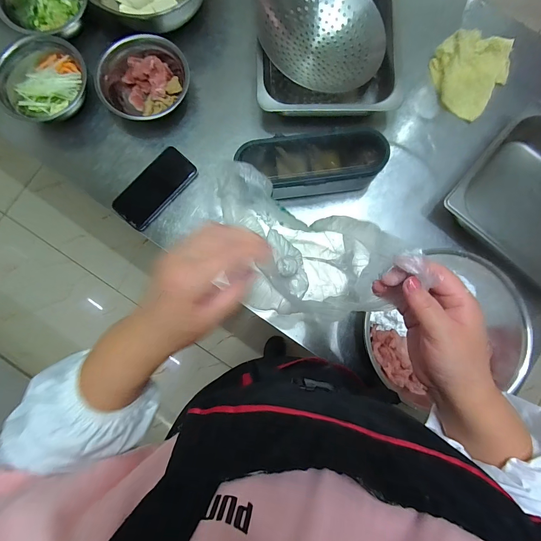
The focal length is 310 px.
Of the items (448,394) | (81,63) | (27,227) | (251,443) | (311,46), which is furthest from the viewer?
(27,227)

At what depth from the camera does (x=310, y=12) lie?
24.02 inches

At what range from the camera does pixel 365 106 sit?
1.862 ft

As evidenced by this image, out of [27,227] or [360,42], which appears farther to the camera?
[27,227]

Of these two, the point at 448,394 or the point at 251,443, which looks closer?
the point at 251,443

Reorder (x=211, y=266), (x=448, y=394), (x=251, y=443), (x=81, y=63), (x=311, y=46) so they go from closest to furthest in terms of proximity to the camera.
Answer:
(x=251, y=443) → (x=211, y=266) → (x=448, y=394) → (x=81, y=63) → (x=311, y=46)

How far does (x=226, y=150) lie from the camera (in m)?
0.595

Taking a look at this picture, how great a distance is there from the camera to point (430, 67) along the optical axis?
0.616 m

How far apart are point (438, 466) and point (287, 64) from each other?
2.192ft

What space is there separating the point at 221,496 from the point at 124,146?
63.2cm

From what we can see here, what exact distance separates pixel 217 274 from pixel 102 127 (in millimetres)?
552

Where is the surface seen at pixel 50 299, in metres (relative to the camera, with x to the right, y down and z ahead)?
(-0.938, 0.122, 1.306)

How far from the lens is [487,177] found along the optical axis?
578 mm

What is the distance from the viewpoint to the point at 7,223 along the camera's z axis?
1332 millimetres

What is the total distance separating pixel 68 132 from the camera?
60.2cm

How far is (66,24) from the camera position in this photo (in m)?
0.590

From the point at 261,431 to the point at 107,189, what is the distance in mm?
549

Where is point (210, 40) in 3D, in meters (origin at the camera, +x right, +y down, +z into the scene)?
(-0.123, -0.472, 0.629)

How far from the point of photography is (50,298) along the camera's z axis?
1.310 metres

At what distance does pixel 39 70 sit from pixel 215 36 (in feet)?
1.138

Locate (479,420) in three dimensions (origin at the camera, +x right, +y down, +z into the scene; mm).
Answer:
(175, 126, 257)

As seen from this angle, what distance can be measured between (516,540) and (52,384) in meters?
0.348

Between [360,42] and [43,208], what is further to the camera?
[43,208]
